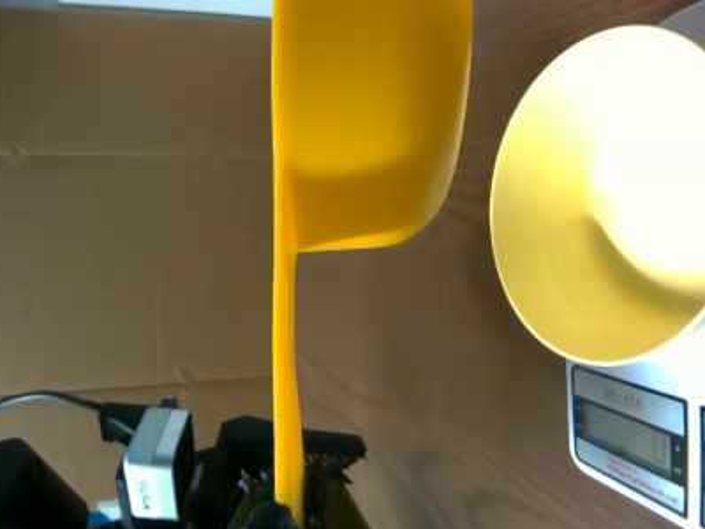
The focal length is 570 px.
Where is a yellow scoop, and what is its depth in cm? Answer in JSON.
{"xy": [351, 111], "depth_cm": 10.3}
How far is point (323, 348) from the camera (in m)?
0.796
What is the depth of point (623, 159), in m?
0.239
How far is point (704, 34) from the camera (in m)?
0.206
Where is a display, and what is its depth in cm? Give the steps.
Location: (619, 432)
Edge pixels: (584, 416), (670, 456)
Apparent size = sqrt((670 - 584)**2 + (456 - 416)**2) = 95 px
Real size ~ 4.7 cm
Depth = focal length * real size / apparent size = 570 * 4.7 / 95 = 28.2 cm
